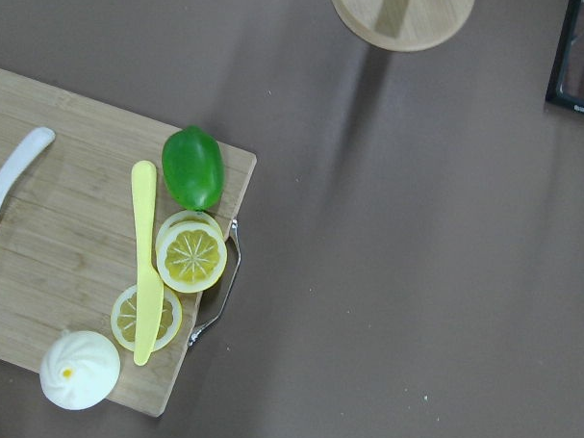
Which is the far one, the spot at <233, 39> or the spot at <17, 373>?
spot at <233, 39>
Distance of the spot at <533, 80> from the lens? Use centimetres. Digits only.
44.8
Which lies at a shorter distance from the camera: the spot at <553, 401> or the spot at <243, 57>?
spot at <553, 401>
